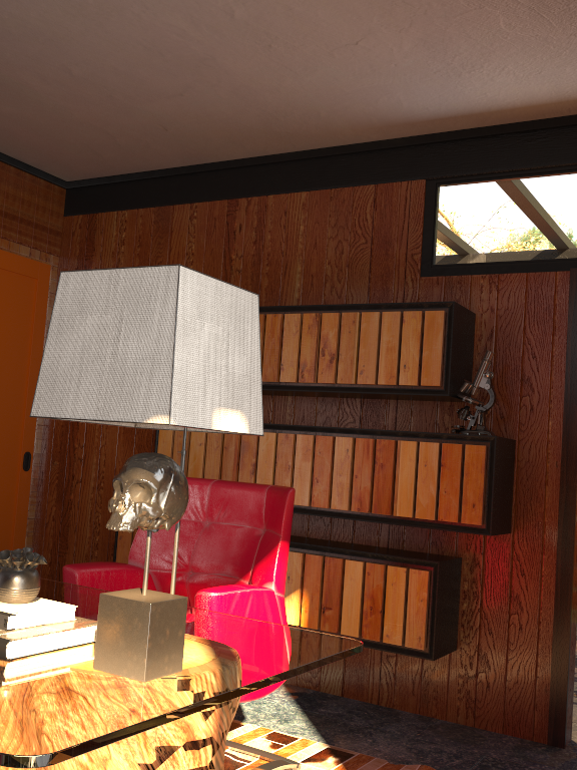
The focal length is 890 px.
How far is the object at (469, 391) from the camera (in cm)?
365.0
